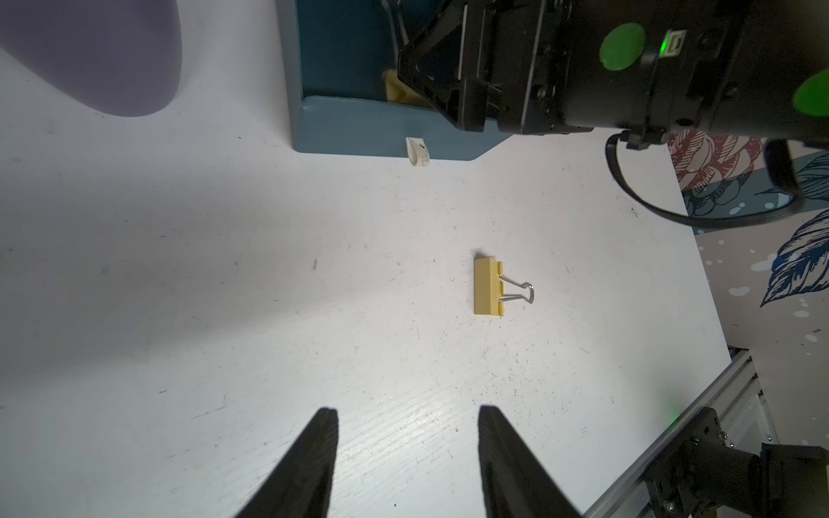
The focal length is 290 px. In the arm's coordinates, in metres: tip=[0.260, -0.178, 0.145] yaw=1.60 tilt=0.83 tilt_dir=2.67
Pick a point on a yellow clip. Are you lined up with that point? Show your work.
Yellow clip: pixel (490, 297)
Where the gripper would land, going straight down: (324, 368)
Error right in the picture ≈ 0.144 m
Error up in the picture ≈ 0.051 m
Picture right, in the arm's axes = (cos(yaw), sin(yaw)) = (cos(1.60), sin(1.60)) = (-0.029, 1.000)
Picture up, in the arm's axes = (-sin(yaw), cos(yaw)) = (-1.000, -0.029)
Move = error right × picture right + error up × picture up = 0.144 × (-0.029, 1.000) + 0.051 × (-1.000, -0.029) = (-0.055, 0.143) m
Goal = tip + move = (0.260, -0.178) + (-0.055, 0.143) = (0.205, -0.035) m
Length of the move = √((-0.055)² + 0.143²) = 0.153 m
Lined up (within 0.02 m)? 0.153 ≥ 0.02, so no
